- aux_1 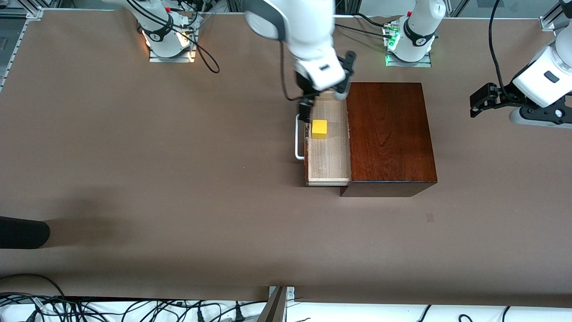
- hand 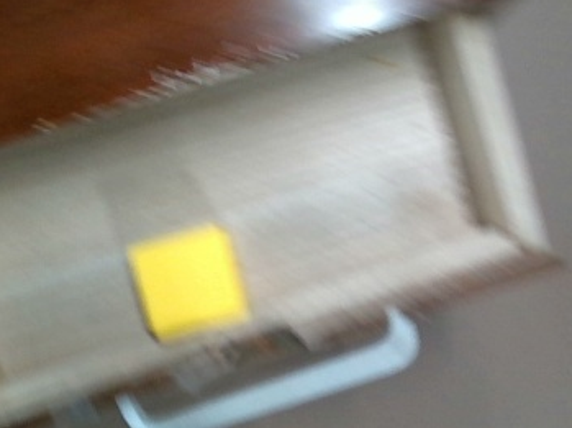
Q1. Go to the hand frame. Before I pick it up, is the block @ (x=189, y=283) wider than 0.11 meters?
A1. no

